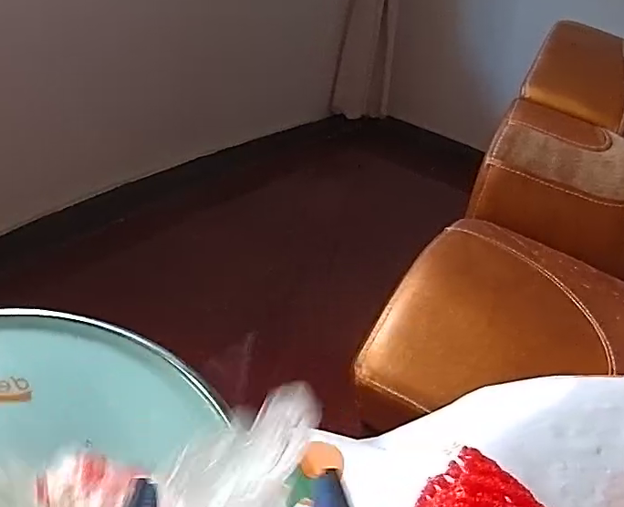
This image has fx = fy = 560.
The z-distance from the camera to the spot at column 549, row 304 is eighty-four centimetres.
The distance between the lens and the spot at column 202, row 249 is one hundred fifty-nine centimetres.
The depth of the spot at column 192, row 58 is one hundred sixty-two centimetres.
